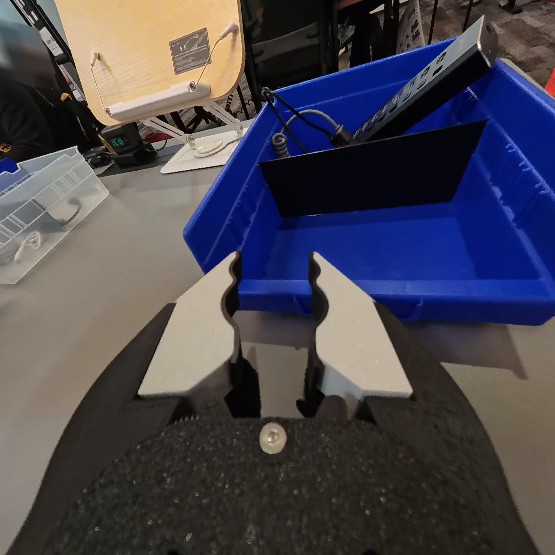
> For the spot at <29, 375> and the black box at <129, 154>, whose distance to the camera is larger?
black box at <129, 154>
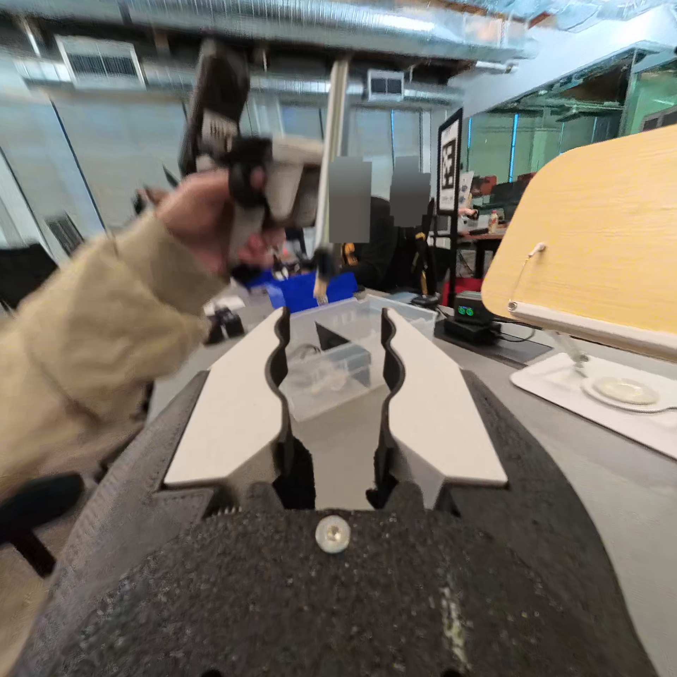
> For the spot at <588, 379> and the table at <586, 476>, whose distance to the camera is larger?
spot at <588, 379>
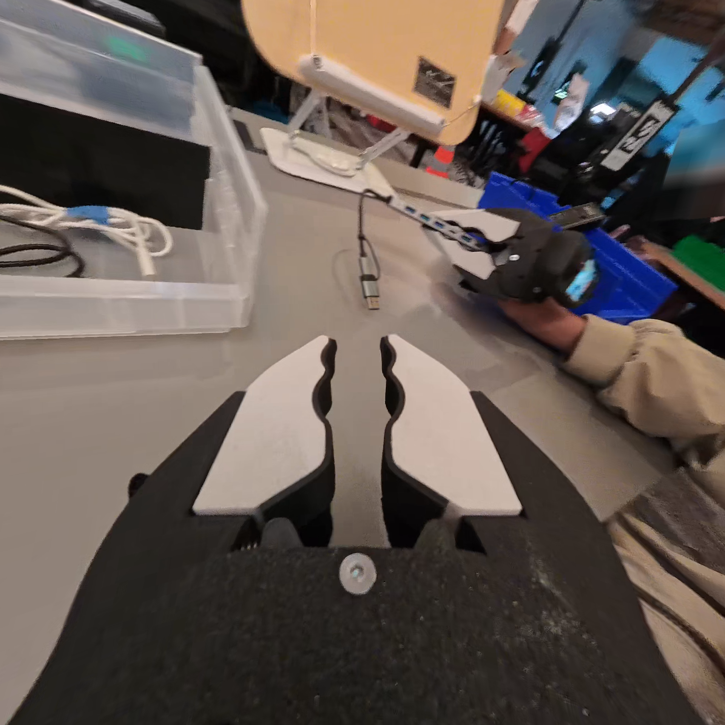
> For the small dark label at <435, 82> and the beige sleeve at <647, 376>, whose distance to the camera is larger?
small dark label
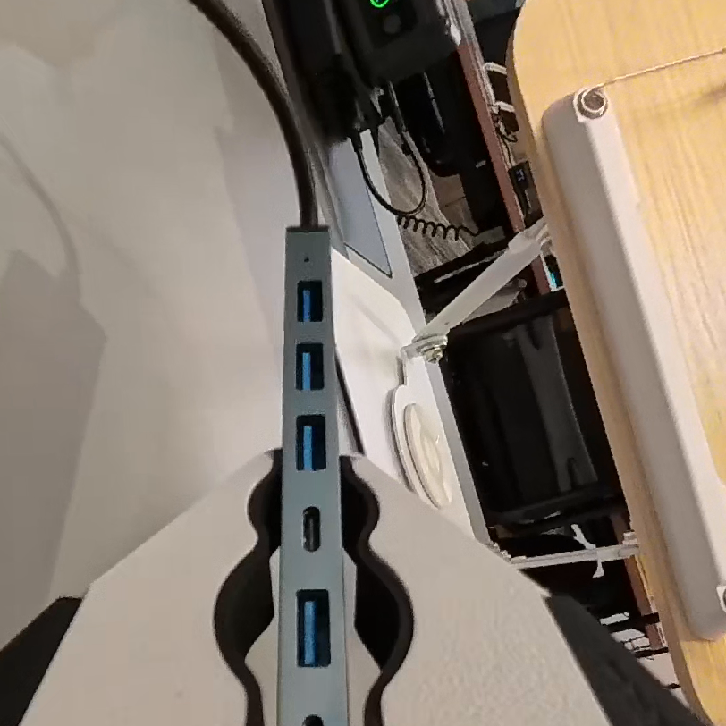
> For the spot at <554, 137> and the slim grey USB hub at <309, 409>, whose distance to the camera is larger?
spot at <554, 137>
